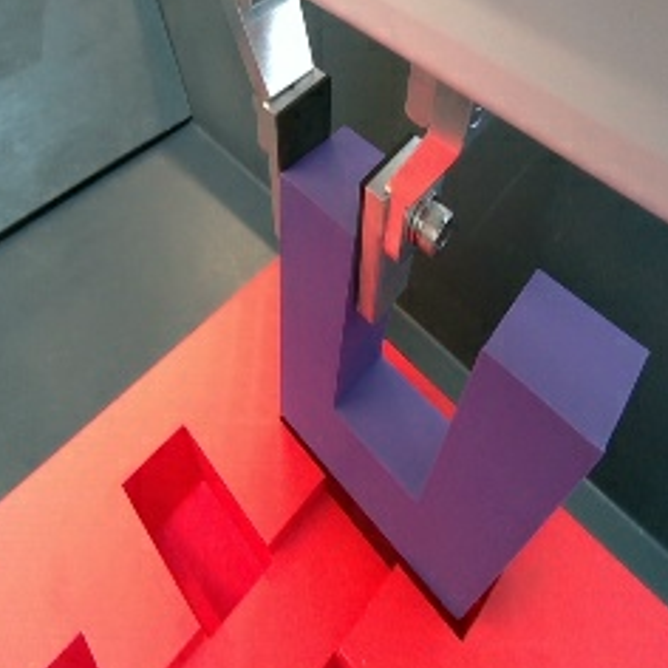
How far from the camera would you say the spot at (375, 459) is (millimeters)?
roughly 174 mm

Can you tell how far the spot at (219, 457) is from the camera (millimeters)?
roughly 198 mm

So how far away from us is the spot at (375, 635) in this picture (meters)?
roughly 0.16 m

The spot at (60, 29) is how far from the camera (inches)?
roughly 14 in

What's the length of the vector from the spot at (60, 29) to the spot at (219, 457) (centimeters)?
roughly 34 cm

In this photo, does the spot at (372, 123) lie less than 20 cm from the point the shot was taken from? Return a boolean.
false

